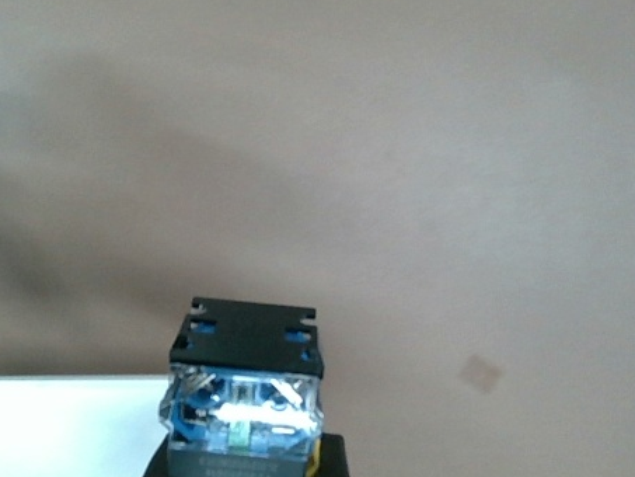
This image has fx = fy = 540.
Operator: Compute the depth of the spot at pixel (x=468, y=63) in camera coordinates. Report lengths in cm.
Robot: 45.7 cm
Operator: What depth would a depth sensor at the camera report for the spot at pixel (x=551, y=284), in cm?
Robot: 45.5 cm
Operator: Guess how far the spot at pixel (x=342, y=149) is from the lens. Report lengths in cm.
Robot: 46.6 cm
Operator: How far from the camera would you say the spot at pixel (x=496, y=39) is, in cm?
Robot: 45.5 cm
